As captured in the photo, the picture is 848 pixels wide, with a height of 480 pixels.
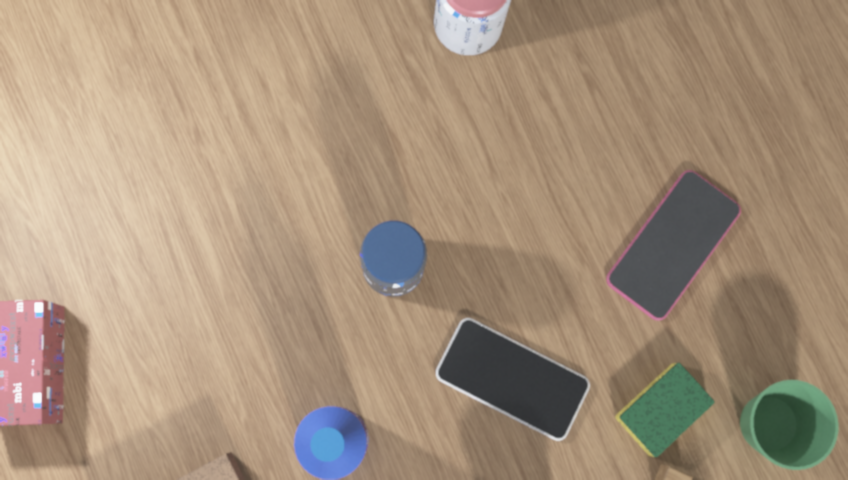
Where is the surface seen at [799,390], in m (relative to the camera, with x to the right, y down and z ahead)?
(0.380, 0.152, 1.131)

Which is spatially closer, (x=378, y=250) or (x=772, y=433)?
(x=378, y=250)

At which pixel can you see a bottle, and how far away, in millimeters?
(331, 442), 997 millimeters

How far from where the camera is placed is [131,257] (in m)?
1.18

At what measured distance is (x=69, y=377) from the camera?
1.16m

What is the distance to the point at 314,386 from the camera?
1.17m

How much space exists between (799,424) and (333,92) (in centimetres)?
60.8

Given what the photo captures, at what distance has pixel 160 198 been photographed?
1.19 meters

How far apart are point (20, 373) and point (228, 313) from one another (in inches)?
8.41

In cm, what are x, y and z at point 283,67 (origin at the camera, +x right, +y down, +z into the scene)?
(-15.3, -18.8, 122.0)

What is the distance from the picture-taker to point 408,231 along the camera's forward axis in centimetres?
107.8

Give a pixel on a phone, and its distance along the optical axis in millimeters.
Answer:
[673, 245], 1196 millimeters

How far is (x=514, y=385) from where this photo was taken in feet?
3.83

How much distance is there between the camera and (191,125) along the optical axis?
1.21 meters

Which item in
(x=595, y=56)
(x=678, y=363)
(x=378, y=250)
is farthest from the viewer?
(x=595, y=56)

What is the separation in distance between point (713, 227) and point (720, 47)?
0.672 ft

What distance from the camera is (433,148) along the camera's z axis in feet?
3.98

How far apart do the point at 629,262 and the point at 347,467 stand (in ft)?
1.24

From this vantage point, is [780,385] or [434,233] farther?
[434,233]
